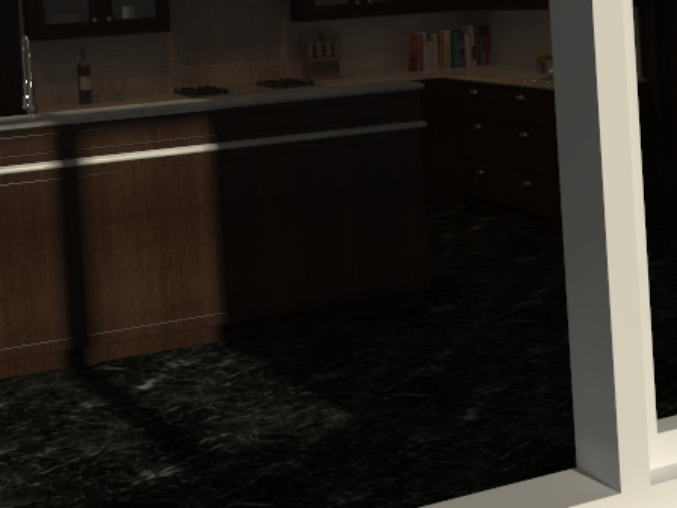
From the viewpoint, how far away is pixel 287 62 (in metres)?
9.56

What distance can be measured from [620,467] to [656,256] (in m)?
4.99

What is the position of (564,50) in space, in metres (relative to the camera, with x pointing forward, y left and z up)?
(2.42, -0.41, 0.37)

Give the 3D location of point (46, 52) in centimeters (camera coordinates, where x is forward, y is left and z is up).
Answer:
(899, 195, 134)

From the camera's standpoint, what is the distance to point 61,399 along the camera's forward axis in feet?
18.5

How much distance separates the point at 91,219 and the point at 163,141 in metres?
0.45

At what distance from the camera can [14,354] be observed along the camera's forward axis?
5.94m

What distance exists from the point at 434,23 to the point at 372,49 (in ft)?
1.75

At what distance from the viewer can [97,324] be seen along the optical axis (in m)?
6.05

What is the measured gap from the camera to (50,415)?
5.46m

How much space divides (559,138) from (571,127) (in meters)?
0.05

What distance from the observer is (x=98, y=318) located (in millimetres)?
6049

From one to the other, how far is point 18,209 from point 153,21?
3326mm

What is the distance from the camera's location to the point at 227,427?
5.13m

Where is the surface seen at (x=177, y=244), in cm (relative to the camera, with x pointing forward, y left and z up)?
(611, 71, 5)

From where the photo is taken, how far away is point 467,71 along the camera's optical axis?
30.7 ft

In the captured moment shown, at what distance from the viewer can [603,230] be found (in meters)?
2.39

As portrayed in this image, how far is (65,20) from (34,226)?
3.18 meters
